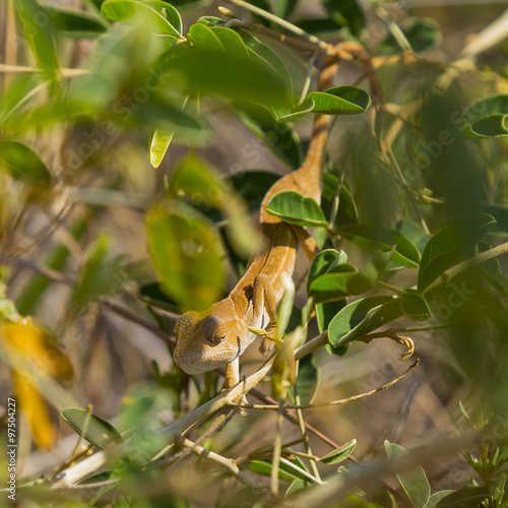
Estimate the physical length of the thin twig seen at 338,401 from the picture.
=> about 70 millimetres
